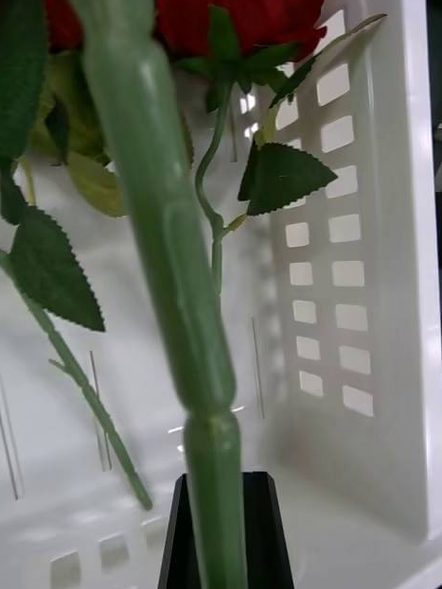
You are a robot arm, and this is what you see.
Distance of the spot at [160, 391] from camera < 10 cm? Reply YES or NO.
NO
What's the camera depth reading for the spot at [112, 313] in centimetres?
approximately 21.7 cm
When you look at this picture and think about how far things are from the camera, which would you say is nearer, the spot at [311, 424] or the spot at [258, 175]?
the spot at [258, 175]
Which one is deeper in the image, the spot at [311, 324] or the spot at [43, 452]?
the spot at [311, 324]
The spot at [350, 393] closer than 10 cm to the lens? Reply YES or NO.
NO
